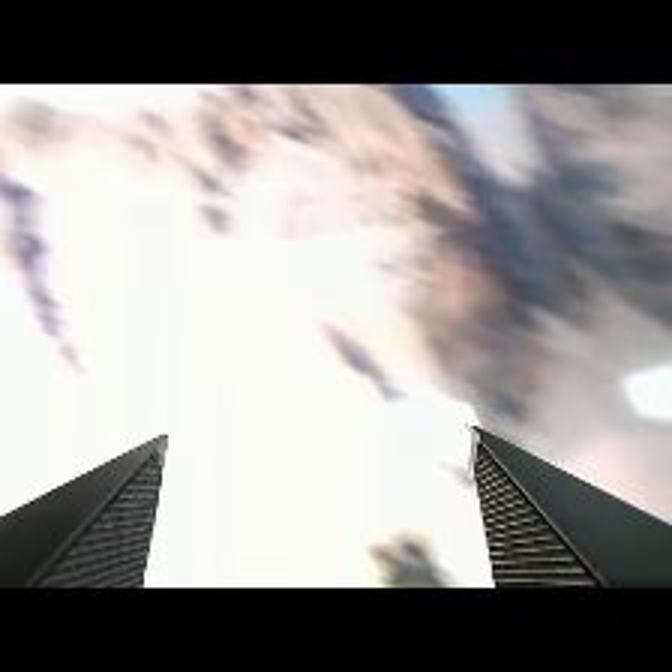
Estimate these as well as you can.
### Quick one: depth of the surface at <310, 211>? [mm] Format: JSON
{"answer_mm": 581}

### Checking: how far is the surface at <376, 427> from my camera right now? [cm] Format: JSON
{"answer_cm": 53.5}

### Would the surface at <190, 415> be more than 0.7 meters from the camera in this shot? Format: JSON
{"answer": false}

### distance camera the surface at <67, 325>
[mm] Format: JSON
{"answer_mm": 489}

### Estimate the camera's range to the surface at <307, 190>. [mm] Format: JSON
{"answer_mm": 587}

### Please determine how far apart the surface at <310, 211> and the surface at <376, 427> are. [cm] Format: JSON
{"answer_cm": 18.2}

